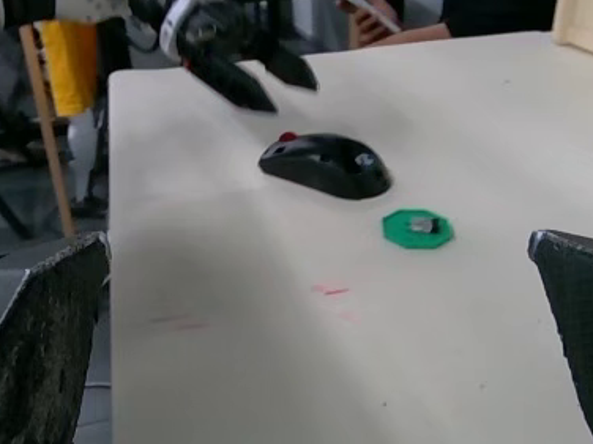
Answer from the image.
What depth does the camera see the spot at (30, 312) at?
Looks like 7.1 centimeters.

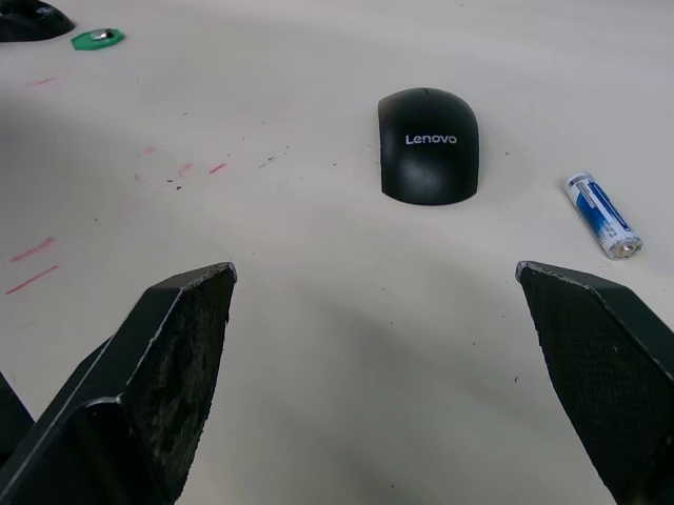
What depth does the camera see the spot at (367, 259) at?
Looks like 18.8 centimeters.

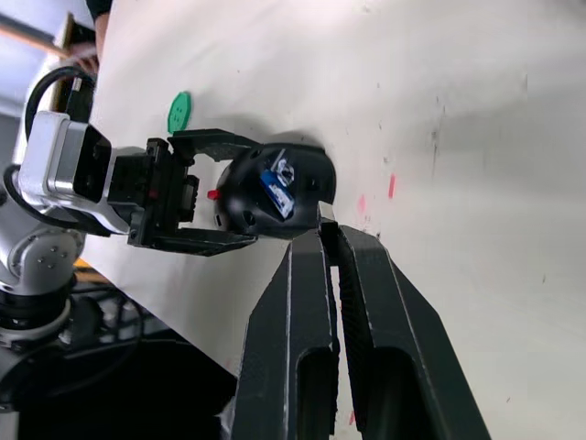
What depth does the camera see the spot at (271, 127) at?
Looks like 26.0 centimeters.

